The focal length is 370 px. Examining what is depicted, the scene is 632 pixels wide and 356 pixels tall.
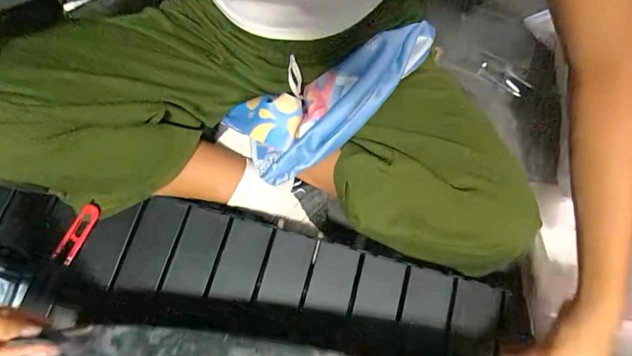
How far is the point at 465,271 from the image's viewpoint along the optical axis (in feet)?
1.504

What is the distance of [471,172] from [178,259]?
1.210 ft

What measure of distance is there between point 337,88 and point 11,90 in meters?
0.345

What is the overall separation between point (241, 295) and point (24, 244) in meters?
0.318

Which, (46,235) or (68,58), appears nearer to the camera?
(68,58)

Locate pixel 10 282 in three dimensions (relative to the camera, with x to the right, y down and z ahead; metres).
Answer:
(-0.371, 0.127, 0.453)

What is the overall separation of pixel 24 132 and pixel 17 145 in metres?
0.015

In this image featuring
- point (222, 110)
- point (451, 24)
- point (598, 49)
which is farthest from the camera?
point (451, 24)

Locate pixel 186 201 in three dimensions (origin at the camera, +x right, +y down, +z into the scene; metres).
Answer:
(-0.171, 0.031, 0.493)

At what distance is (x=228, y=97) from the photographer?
1.719 ft

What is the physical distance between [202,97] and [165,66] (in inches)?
2.30

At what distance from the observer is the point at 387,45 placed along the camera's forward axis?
461 millimetres

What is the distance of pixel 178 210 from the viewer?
0.488 meters

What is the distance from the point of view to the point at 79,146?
42.5 cm

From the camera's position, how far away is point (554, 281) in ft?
1.838

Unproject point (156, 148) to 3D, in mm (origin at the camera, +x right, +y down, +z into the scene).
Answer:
(-201, -37, 469)

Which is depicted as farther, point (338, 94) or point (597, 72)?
point (338, 94)

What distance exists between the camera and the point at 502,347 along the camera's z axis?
430 mm

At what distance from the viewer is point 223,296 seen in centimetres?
45.6

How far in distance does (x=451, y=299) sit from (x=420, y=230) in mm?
101

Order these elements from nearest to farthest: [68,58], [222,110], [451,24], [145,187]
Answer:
[68,58] → [145,187] → [222,110] → [451,24]

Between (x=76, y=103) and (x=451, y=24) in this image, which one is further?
(x=451, y=24)

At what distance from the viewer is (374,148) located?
458mm
